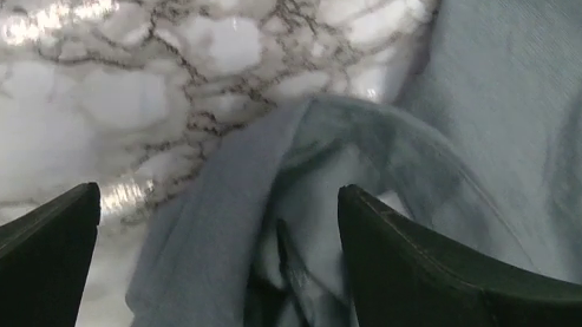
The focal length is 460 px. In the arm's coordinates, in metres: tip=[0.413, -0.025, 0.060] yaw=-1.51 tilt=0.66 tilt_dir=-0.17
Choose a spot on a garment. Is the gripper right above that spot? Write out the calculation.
Garment: pixel (491, 151)
Where the gripper would land: (209, 173)
Offset right in the picture ≈ 0.123 m
Offset up in the picture ≈ 0.000 m
Picture right, in the arm's axes = (cos(yaw), sin(yaw)) = (cos(-1.51), sin(-1.51)) = (0.061, -0.998)
Picture up, in the arm's axes = (-sin(yaw), cos(yaw)) = (0.998, 0.061)
Move = offset right × picture right + offset up × picture up = 0.123 × (0.061, -0.998) + 0.000 × (0.998, 0.061) = (0.008, -0.123) m
New position = tip + move = (0.413, -0.025) + (0.008, -0.123) = (0.421, -0.148) m
Distance to move = √(0.008² + (-0.123)²) = 0.123 m
Lined up (within 0.02 m)? 0.123 ≥ 0.02, so no
